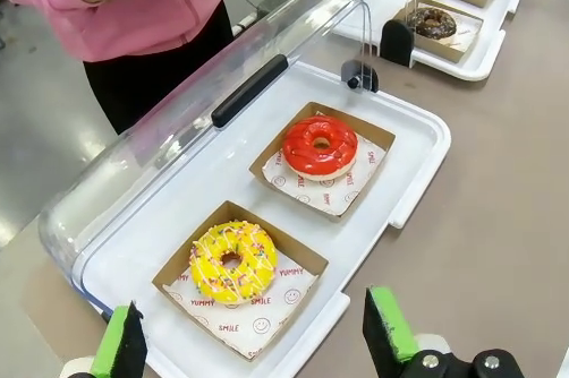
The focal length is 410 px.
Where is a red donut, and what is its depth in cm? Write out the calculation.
Pixel: (321, 145)
Edges: (282, 148), (356, 148)
Size in the image = 356 - 282 = 74 px
Actual size ~ 9.0 cm
Depth = focal length * actual size / size in the image = 410 * 9.0 / 74 = 49.9 cm
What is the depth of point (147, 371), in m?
0.399
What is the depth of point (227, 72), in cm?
36.7
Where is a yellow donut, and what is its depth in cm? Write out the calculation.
Pixel: (243, 241)
Edges: (189, 263), (275, 263)
Size in the image = 275 - 189 = 86 px
Actual size ~ 9.1 cm
Depth = focal length * actual size / size in the image = 410 * 9.1 / 86 = 43.4 cm
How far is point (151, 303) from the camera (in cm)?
44.3
